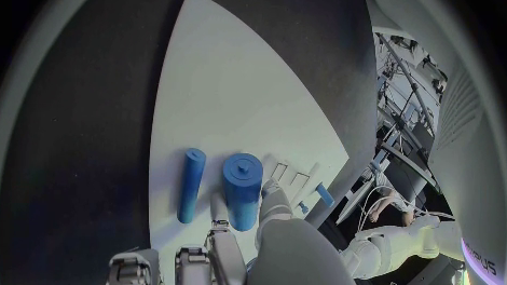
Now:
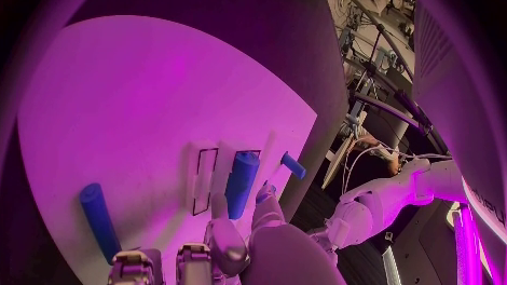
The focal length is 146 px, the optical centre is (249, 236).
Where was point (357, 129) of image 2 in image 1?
[378, 175]
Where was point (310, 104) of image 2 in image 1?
[345, 147]
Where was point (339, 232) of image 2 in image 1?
[350, 263]
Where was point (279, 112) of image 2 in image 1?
[325, 150]
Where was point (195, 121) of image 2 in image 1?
[278, 139]
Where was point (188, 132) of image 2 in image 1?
[271, 145]
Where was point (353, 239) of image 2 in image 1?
[361, 273]
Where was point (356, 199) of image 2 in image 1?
[369, 238]
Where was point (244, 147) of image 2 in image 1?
[301, 170]
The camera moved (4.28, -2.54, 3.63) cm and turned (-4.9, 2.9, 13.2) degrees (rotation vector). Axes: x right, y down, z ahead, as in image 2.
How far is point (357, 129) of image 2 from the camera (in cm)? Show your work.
Same point in image 1: (378, 175)
Lens distortion: too large to triangulate
Estimated depth ≈ 88.2 cm
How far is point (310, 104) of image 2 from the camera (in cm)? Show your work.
Same point in image 1: (345, 147)
Lens distortion: too large to triangulate
Estimated depth ≈ 20.2 cm
